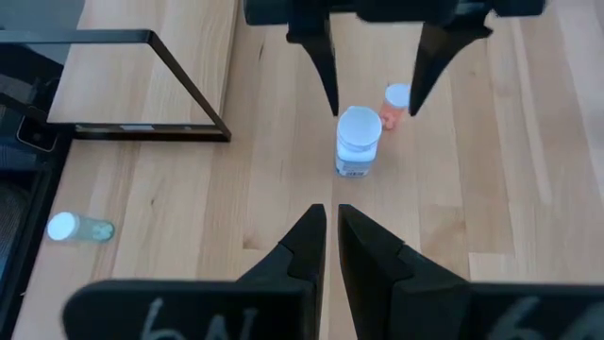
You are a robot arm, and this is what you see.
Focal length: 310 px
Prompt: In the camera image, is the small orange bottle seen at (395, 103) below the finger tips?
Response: no

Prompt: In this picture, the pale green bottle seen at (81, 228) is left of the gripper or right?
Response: left

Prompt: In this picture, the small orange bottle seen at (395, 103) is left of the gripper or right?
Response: right

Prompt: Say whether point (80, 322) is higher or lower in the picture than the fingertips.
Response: lower

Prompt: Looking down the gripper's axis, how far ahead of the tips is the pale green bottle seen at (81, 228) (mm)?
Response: 158

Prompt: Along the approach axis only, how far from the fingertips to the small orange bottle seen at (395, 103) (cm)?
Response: 20.8

